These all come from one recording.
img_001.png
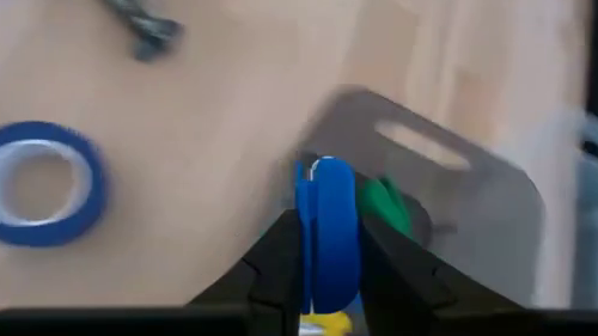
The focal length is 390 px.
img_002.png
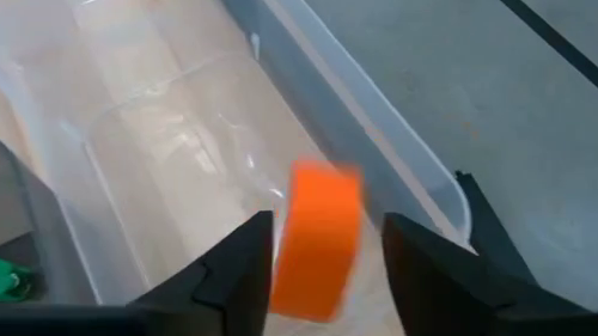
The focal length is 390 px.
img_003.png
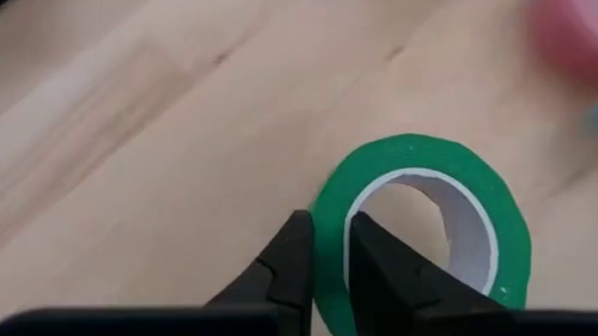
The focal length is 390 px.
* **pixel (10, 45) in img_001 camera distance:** 213 mm
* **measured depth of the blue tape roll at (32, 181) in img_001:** 203 mm
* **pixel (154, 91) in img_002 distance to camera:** 250 mm
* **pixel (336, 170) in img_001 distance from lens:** 99 mm
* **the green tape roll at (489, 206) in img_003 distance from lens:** 109 mm
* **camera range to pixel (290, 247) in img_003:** 81 mm
